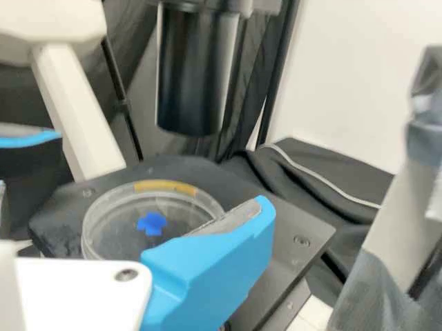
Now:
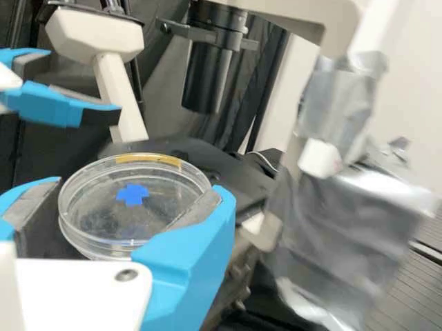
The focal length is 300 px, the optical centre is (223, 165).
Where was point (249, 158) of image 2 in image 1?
[262, 154]
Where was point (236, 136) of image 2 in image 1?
[245, 126]
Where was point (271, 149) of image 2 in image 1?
[286, 138]
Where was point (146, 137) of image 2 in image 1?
[122, 165]
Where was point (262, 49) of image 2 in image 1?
[268, 19]
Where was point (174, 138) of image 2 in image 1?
[161, 161]
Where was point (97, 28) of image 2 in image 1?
[26, 7]
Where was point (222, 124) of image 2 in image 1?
[227, 113]
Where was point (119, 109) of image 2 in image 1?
[58, 138]
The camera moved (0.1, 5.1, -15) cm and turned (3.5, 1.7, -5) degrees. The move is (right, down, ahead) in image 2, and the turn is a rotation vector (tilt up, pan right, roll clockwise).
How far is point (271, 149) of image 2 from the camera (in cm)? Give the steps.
In image 1: (286, 138)
Lens distortion: small
Without the rotation = (286, 138) rotated by (-3.5, -1.7, 5) degrees = (278, 162)
Shift in y = 162 - 149 = 13 px
Pixels from centre = 162 - 165 = -3 px
Depth = (focal length * move down - pixels from centre * move ahead) / shift = (300 * 5.1 - (-3) * (-15)) / 13 = (1530 - 45) / 13 = 1485 / 13 = 114.2 cm
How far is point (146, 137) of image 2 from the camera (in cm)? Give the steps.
In image 1: (122, 165)
Lens distortion: small
Without the rotation = (122, 165) rotated by (-3.5, -1.7, 5) degrees = (111, 174)
Shift in y = 174 - 137 = 37 px
Pixels from centre = 174 - 165 = 9 px
Depth = (focal length * move down - pixels from centre * move ahead) / shift = (300 * 5.1 - 9 * (-15)) / 37 = (1530 - (-135)) / 37 = 1665 / 37 = 45.0 cm
